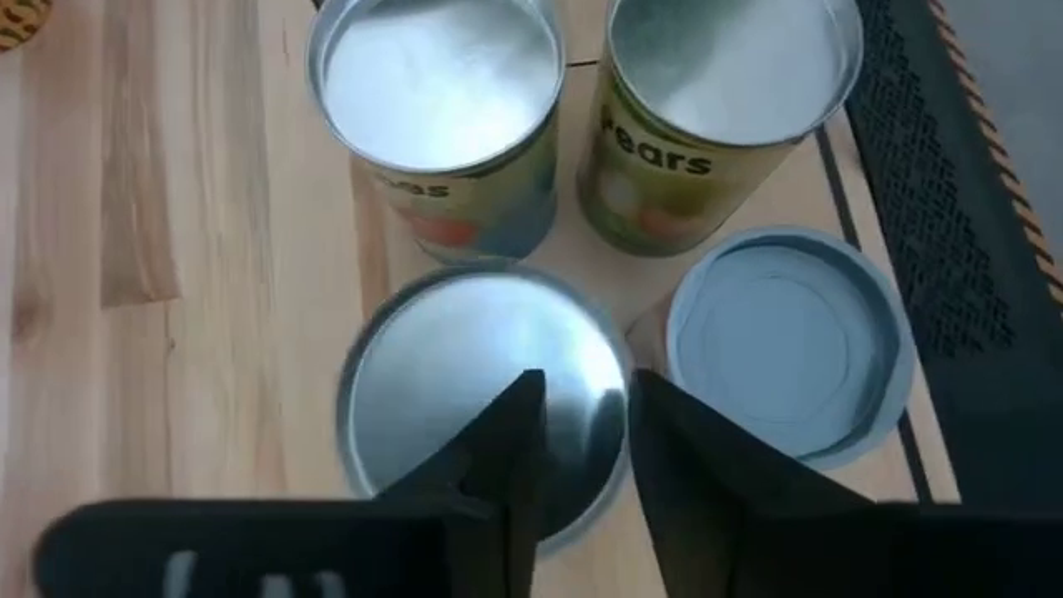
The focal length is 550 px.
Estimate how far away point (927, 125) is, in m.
0.578
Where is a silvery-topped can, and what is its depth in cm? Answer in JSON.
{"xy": [474, 374], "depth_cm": 11.3}
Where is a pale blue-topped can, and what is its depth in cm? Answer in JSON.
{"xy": [789, 339], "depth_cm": 14.4}
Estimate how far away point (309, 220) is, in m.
0.282
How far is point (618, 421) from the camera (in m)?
0.109
